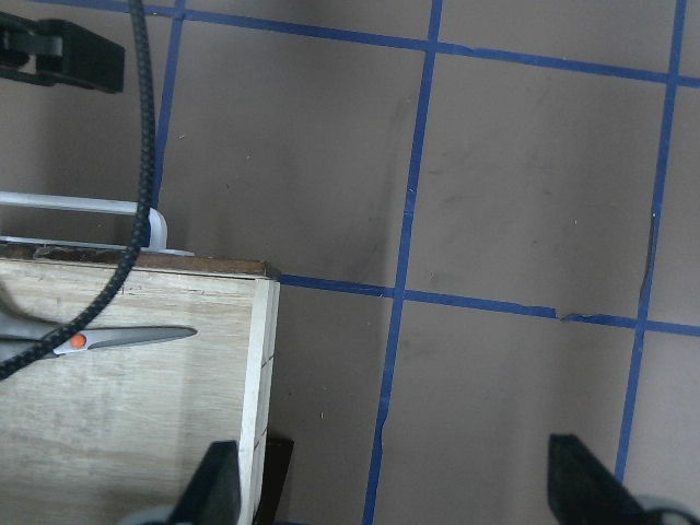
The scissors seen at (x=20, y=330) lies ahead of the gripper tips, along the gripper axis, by 196 mm.
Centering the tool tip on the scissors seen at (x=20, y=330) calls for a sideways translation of 249 mm left.
